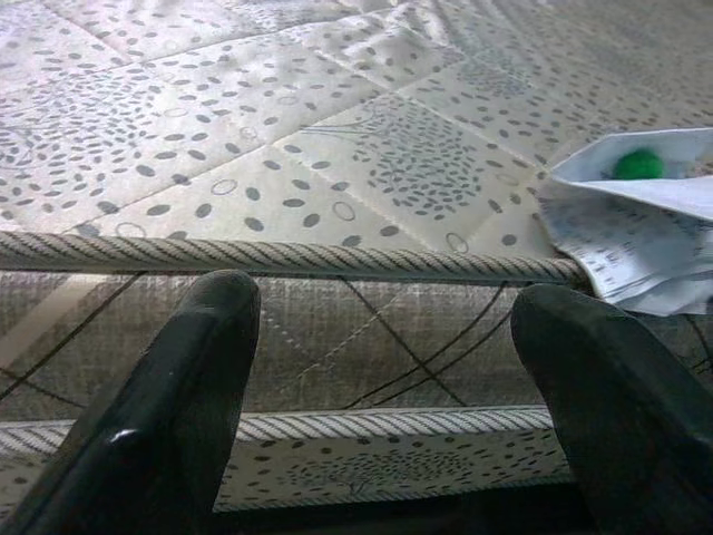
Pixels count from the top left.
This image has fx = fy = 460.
### how far away is pixel (132, 117) from the camera in this shot
The camera is 211 mm from pixel (132, 117).

### how far away is pixel (482, 118) from the camera in this shot
The camera is 274 mm from pixel (482, 118).

### how far away is pixel (185, 144) from the camera in this shot
The camera is 204 mm from pixel (185, 144).

### how far away is pixel (199, 172) from the camera in this shot
The camera is 193 mm from pixel (199, 172).

### how far away is pixel (628, 221) from the camera in this shot
The camera is 193 mm from pixel (628, 221).

### how far away is pixel (147, 164) from the camera in this shot
The camera is 190 mm from pixel (147, 164).

### Work out how far pixel (185, 144) is from pixel (199, 172).
Approximately 21 mm.

